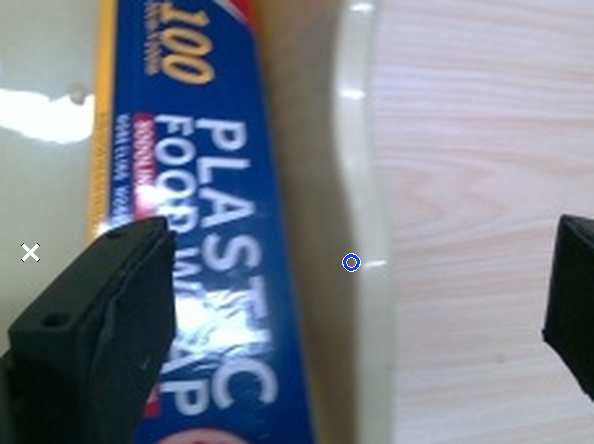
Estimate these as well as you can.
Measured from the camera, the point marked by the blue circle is 13.6 cm away.
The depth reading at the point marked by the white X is 25.3 cm.
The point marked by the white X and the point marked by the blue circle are 17.7 cm apart.
